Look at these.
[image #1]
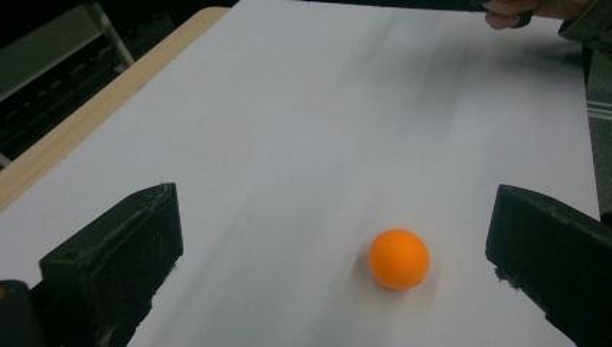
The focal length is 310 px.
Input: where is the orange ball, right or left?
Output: right
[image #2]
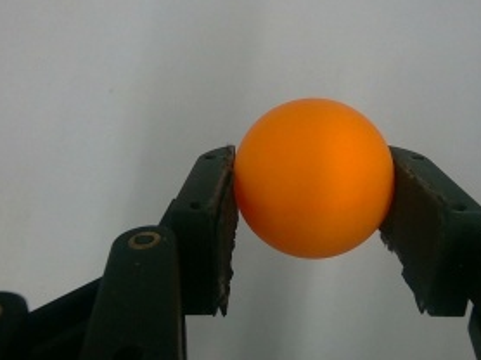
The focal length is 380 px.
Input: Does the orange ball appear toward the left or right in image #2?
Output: right
